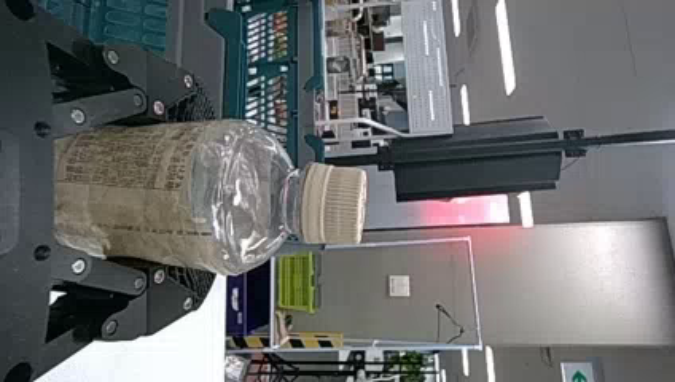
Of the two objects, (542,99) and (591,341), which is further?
(542,99)

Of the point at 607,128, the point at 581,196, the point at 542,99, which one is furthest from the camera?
the point at 542,99

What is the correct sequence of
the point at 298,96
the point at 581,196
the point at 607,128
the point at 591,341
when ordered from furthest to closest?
1. the point at 581,196
2. the point at 607,128
3. the point at 591,341
4. the point at 298,96

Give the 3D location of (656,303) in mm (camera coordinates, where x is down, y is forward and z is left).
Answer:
(632, 1906, -1743)

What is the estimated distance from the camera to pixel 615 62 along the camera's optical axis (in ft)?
8.12

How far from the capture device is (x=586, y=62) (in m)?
2.79

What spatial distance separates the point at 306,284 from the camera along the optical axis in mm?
1912

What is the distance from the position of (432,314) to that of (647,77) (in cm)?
202.3

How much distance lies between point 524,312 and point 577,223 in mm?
622

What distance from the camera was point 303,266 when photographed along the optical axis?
193.2 cm

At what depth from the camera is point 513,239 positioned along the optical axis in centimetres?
209.3

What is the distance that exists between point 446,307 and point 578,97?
216.2 cm

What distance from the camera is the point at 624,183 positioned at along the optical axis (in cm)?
231.9

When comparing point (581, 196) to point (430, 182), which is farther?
point (581, 196)

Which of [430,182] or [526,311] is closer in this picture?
[430,182]

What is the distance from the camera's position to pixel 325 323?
84.96 inches

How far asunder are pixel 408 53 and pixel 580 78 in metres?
2.07

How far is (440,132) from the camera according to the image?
1573 millimetres

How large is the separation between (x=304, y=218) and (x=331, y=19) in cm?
154.1

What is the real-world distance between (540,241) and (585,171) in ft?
3.70

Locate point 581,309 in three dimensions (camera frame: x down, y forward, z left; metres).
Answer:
(0.687, 1.958, -1.368)

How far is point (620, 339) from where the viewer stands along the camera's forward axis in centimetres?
190.1

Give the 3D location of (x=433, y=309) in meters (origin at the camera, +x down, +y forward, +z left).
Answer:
(0.724, 2.077, -0.549)
